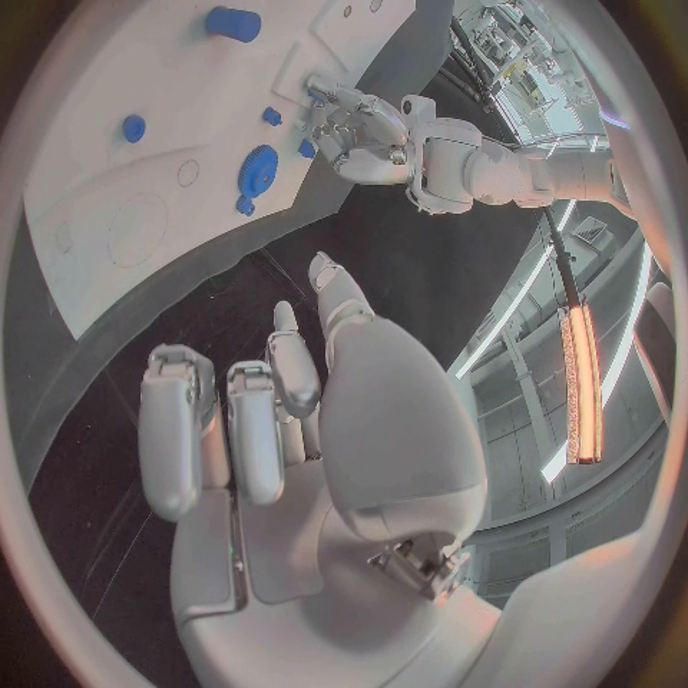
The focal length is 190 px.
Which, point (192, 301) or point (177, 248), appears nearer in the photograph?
point (177, 248)

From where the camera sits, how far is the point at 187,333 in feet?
1.889

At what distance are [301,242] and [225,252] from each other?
0.686m

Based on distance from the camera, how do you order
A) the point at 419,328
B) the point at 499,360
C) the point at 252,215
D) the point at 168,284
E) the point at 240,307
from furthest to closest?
the point at 499,360, the point at 419,328, the point at 240,307, the point at 252,215, the point at 168,284

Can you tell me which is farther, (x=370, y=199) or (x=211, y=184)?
(x=370, y=199)

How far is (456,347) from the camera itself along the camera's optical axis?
1165 mm

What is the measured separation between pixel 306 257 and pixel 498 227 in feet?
3.854

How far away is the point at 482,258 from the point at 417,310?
1.658 feet

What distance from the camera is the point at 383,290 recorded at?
40.75 inches

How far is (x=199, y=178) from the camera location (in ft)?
0.445

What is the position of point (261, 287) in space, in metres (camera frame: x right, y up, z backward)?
(-0.329, 0.197, -0.793)

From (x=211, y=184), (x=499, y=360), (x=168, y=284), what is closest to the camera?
(x=211, y=184)

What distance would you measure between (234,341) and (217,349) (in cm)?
7.4

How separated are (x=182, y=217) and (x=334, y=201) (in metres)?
0.564

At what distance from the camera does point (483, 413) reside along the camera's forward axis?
2.304m

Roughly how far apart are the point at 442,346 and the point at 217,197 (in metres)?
1.293

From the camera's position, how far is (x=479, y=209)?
0.826 meters

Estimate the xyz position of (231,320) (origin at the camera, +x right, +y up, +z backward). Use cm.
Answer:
(-41.8, 7.4, -69.7)

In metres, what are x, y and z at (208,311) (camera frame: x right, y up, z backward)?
(-0.487, 0.097, -0.634)

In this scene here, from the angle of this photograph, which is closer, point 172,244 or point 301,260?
point 172,244

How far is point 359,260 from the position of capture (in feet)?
3.207

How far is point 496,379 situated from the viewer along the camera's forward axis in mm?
2259

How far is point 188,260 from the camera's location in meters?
0.201
